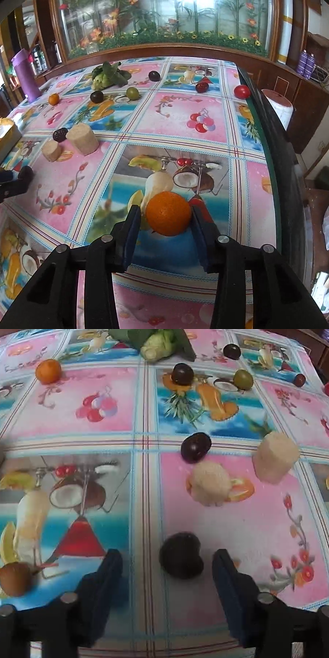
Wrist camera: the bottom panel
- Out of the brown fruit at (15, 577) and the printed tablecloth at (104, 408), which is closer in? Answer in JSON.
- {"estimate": "brown fruit"}
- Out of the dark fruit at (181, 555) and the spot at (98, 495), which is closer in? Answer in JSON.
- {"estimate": "dark fruit at (181, 555)"}
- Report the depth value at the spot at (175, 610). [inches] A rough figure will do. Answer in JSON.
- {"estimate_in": 4}
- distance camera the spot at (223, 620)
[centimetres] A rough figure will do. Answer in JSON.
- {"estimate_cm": 11}
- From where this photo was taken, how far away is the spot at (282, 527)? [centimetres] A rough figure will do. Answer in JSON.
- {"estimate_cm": 15}
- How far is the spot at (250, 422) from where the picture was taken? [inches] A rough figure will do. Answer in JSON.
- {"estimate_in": 8}
